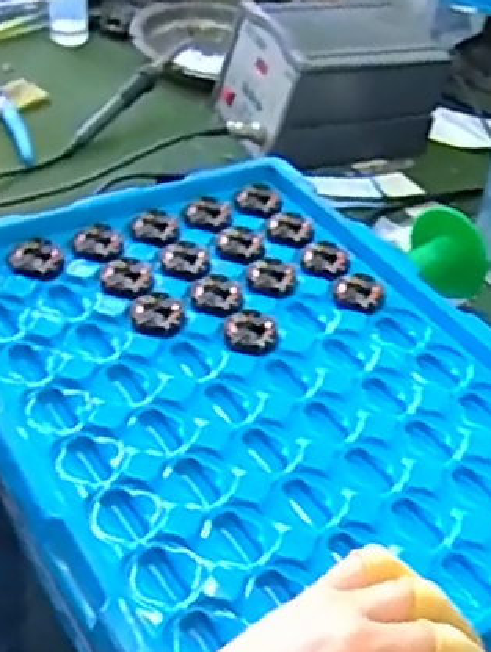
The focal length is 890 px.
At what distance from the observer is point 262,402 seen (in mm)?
481

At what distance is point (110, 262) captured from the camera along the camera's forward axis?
1.811 feet

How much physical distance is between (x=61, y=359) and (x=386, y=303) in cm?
19.5

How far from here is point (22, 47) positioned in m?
0.906

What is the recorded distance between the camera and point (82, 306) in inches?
20.97

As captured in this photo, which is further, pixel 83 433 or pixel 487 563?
pixel 83 433

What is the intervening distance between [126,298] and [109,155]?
0.265 metres

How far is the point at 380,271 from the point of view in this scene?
562 mm

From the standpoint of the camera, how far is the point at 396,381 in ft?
1.636

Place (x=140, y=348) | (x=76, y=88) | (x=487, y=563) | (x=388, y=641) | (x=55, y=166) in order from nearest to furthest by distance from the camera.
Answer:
(x=388, y=641), (x=487, y=563), (x=140, y=348), (x=55, y=166), (x=76, y=88)

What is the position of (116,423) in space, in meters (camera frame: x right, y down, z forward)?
(-0.066, 0.051, 0.463)

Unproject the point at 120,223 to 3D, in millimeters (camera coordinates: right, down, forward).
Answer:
(-80, -66, 582)

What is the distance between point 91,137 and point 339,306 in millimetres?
333

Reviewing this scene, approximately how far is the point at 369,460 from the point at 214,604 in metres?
0.113

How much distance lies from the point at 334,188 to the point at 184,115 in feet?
0.524

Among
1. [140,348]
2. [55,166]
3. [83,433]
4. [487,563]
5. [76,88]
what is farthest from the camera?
[76,88]

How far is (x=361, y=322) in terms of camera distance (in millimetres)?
533

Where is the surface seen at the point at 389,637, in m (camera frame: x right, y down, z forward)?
(0.050, 0.109, 0.306)

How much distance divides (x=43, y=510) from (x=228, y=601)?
0.093m

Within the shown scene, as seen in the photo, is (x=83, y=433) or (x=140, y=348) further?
(x=140, y=348)

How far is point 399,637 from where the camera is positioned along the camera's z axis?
12.10 inches

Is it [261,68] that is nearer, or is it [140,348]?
[140,348]

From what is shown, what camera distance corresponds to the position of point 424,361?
0.511 metres
